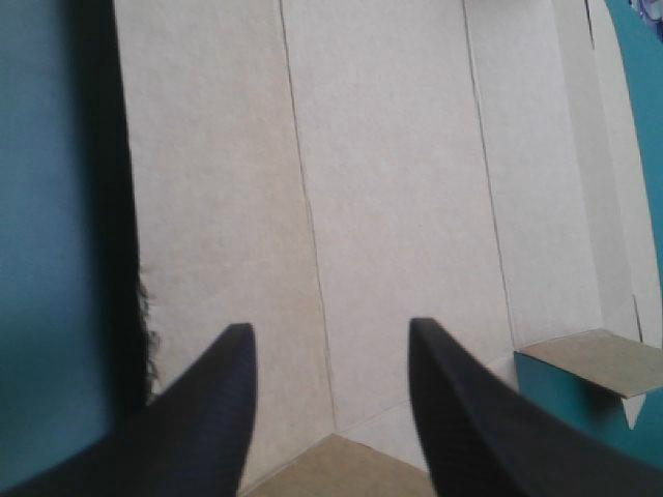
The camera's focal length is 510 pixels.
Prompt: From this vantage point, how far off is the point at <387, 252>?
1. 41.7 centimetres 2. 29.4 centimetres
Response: 2

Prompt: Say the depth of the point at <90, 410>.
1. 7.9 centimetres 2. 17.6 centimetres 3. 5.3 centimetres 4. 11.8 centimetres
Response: 2

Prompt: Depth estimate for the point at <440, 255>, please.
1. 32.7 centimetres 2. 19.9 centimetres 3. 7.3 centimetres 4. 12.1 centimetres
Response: 1

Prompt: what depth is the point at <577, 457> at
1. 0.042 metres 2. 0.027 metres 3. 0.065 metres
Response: 3

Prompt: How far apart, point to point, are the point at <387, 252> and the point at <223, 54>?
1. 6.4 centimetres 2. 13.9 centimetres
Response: 2

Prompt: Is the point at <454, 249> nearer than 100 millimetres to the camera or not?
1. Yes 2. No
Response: 2

